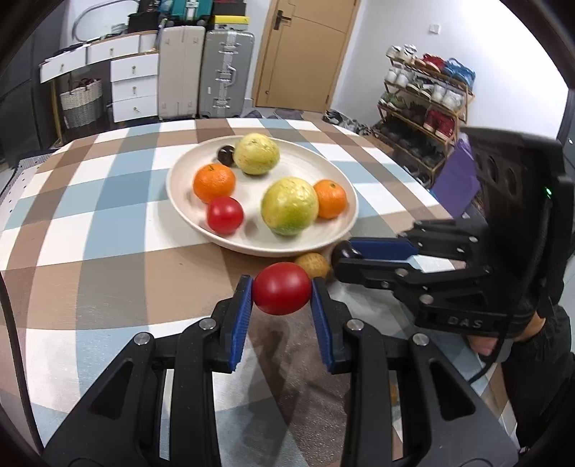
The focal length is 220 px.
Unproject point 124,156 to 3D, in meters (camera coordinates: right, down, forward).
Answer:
(-0.227, -0.100, 0.249)

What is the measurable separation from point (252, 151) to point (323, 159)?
101 millimetres

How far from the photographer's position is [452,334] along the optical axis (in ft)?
0.49

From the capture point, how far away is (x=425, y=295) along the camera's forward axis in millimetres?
98

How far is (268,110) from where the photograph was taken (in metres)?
2.22

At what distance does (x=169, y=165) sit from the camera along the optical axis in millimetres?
251

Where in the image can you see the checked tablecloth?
(90, 251)

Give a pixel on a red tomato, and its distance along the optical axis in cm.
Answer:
(282,293), 10.6 cm

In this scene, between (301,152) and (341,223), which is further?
(301,152)

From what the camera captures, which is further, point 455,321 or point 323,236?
point 323,236

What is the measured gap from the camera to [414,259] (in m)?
0.22

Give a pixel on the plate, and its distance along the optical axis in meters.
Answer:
(179, 179), 0.206 meters

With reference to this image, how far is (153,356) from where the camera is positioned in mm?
61

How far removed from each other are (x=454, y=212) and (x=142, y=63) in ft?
7.81

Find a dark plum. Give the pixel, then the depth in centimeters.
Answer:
(226, 155), 25.3 centimeters

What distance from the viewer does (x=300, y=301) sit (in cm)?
11.0

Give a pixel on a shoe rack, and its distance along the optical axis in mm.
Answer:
[424, 107], 1243 mm

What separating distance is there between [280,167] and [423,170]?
1.47 m

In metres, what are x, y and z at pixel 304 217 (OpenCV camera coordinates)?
(0.018, -0.007, 0.175)

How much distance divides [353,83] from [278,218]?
283.7 centimetres

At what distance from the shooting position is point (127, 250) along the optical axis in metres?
0.15

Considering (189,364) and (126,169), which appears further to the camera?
(126,169)
